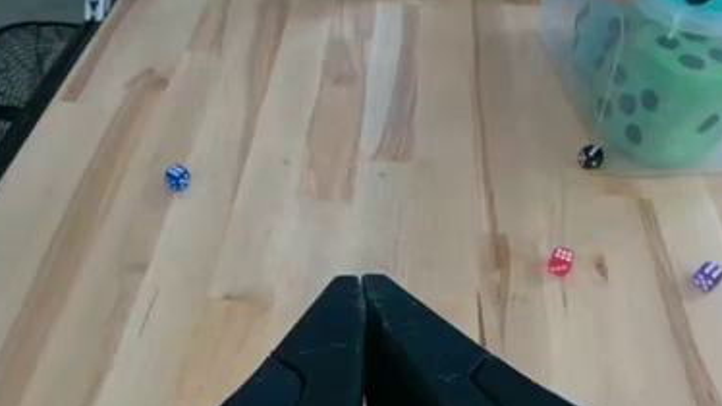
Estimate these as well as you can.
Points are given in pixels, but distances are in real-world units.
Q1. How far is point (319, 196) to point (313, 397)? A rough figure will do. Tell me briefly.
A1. As the crow flies, point (319, 196) to point (313, 397) is 41 cm.

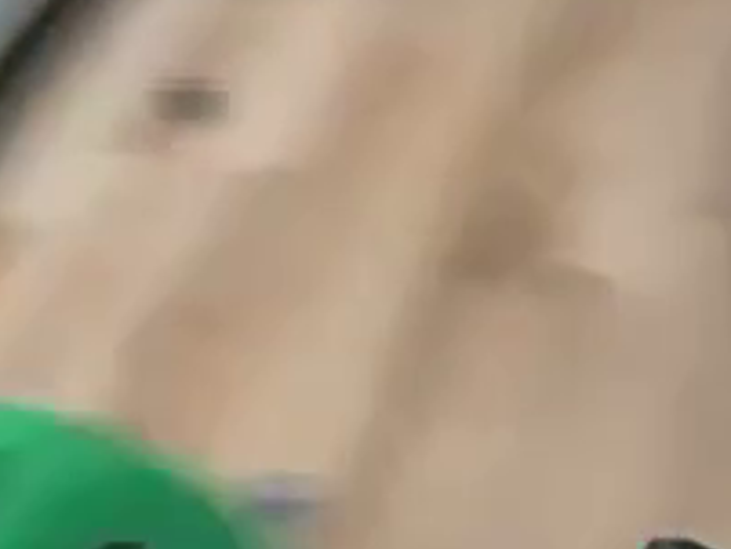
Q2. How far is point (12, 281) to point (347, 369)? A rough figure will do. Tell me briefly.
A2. As the crow flies, point (12, 281) to point (347, 369) is 15 cm.

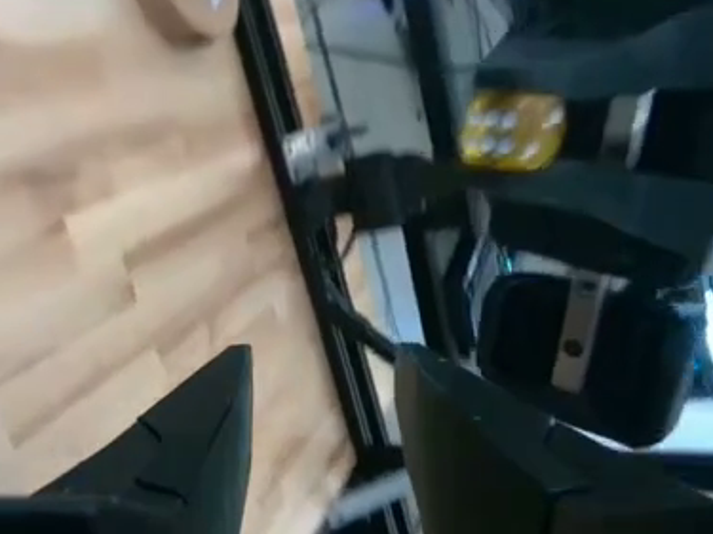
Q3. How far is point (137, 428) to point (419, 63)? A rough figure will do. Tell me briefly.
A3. As the crow flies, point (137, 428) to point (419, 63) is 104 cm.

